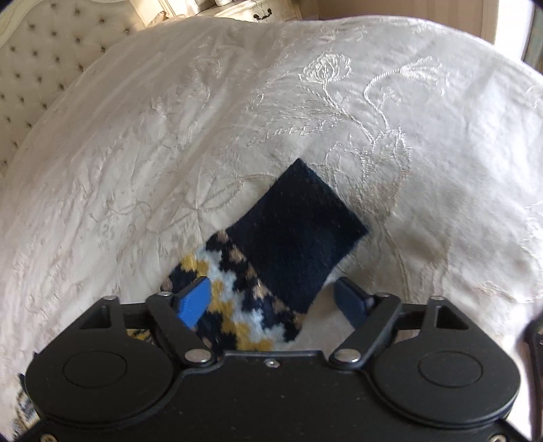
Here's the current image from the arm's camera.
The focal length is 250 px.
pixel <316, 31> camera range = 0.24m
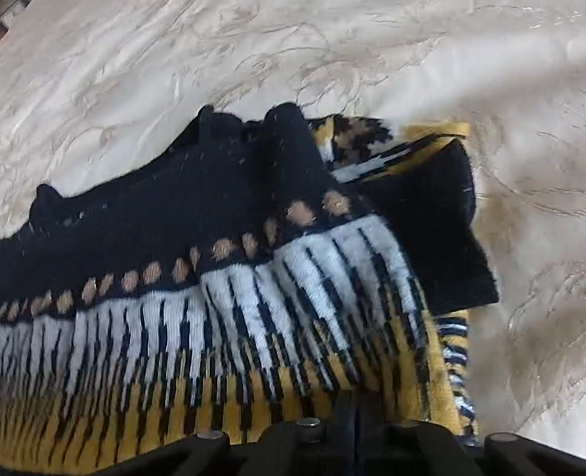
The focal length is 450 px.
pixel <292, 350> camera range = 0.16m
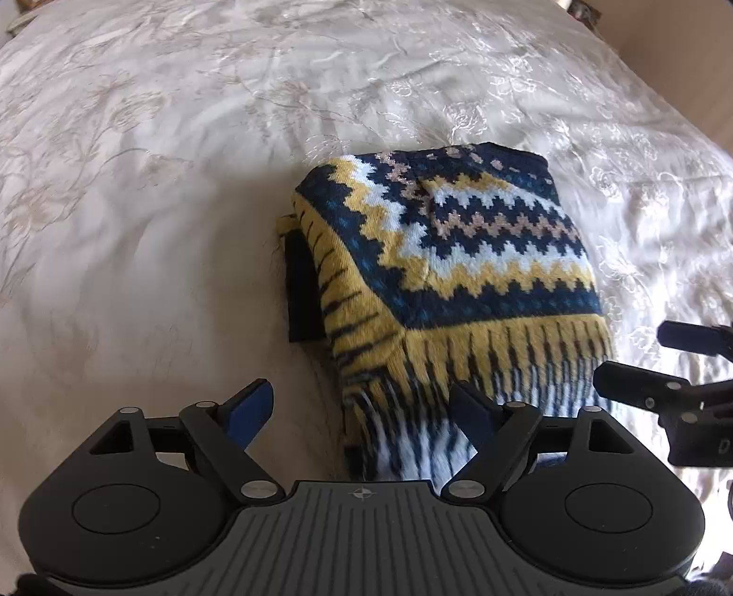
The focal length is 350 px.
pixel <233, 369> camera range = 0.16m
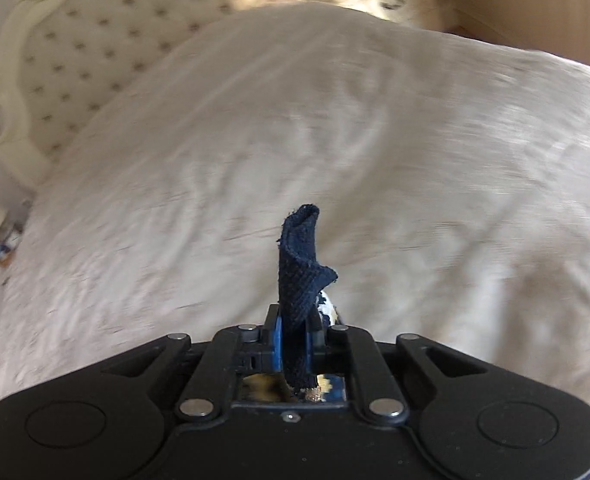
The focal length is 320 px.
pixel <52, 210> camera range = 1.13m
